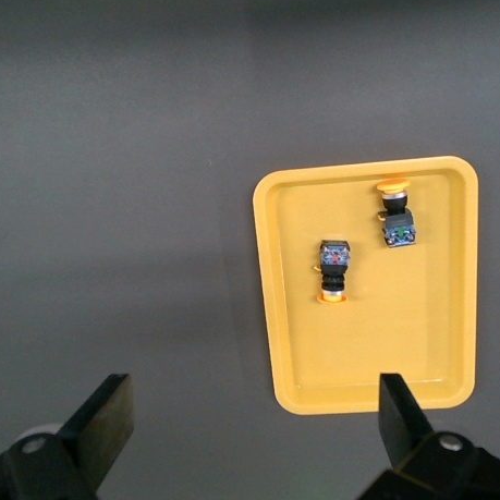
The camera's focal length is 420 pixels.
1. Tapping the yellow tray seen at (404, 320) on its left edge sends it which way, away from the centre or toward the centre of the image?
Away from the centre.
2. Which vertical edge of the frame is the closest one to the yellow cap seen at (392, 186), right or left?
Right.
